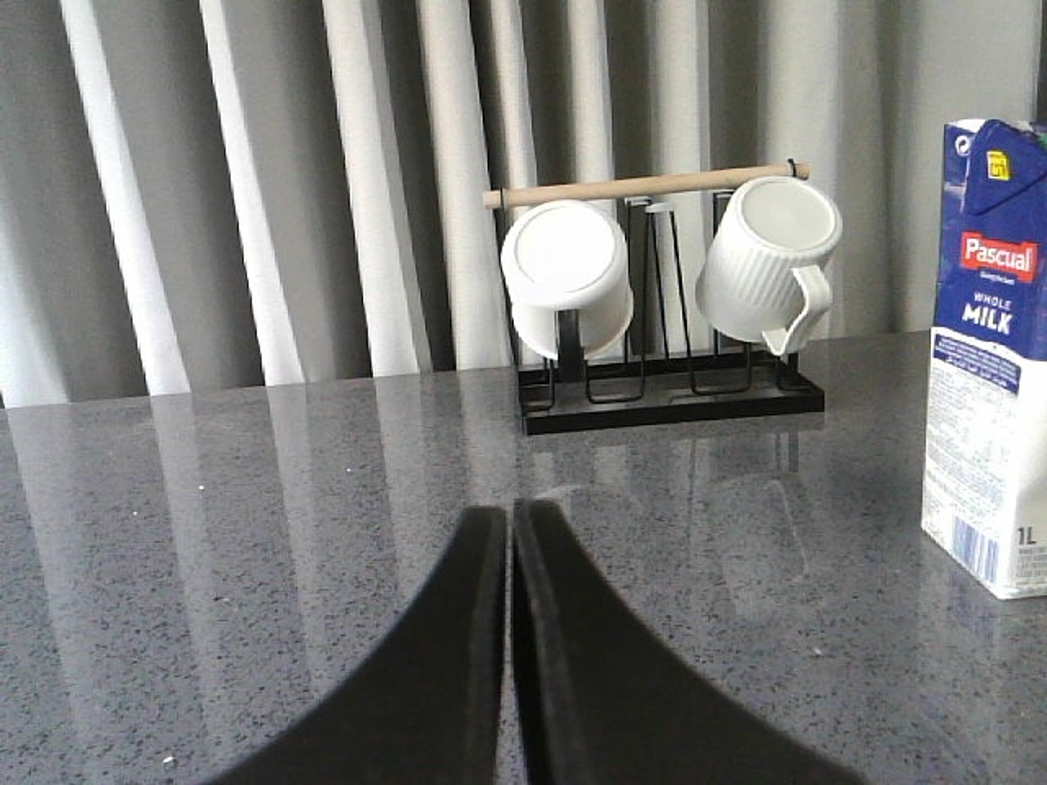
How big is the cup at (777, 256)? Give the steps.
True span: about 11.9 cm
Edges: (744, 340), (808, 183)
Span in pixels = sqrt((808 - 744)^2 + (340 - 183)^2) = 170 px
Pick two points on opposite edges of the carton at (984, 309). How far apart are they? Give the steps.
True span: about 20.2 cm
Edges: (984, 121), (984, 584)
Span in pixels = 584 - 121 = 463 px
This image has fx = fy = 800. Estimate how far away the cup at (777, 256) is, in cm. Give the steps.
Depth = focal length * true span / span in pixels = 800 * 11.9 / 170 = 56.0 cm
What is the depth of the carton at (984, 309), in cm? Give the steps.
Depth = focal length * true span / span in pixels = 800 * 20.2 / 463 = 34.9 cm
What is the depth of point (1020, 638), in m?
0.326
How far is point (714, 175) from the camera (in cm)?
60.7
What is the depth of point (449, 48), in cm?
69.3
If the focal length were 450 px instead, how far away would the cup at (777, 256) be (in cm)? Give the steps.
Depth = focal length * true span / span in pixels = 450 * 11.9 / 170 = 31.5 cm
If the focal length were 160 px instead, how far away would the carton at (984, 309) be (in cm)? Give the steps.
Depth = focal length * true span / span in pixels = 160 * 20.2 / 463 = 7.0 cm
